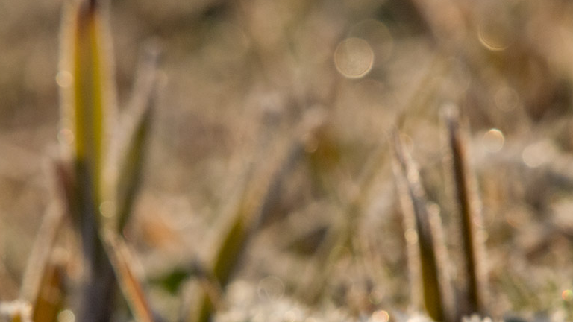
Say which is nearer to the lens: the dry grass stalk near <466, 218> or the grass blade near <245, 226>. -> dry grass stalk
